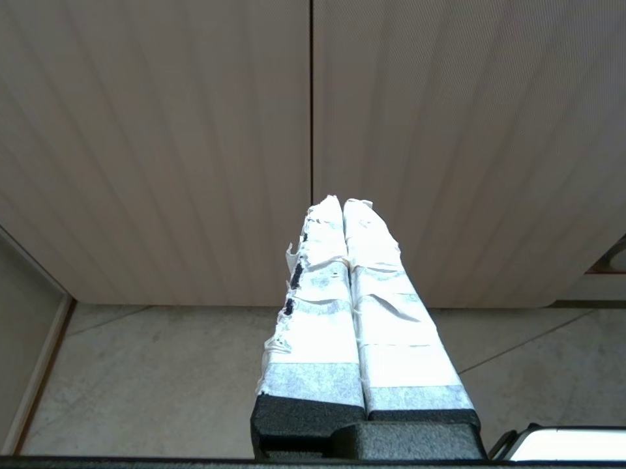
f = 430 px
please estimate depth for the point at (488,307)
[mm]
It's roughly 760 mm from the lens.
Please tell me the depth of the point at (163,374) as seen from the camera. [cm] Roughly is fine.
Close to 73 cm.
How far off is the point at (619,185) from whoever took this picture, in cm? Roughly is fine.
49 cm or so.
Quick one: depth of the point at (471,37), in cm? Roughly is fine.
34 cm from the camera.
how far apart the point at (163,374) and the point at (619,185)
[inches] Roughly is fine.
About 28 in apart.
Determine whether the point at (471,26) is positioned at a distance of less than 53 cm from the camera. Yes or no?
yes
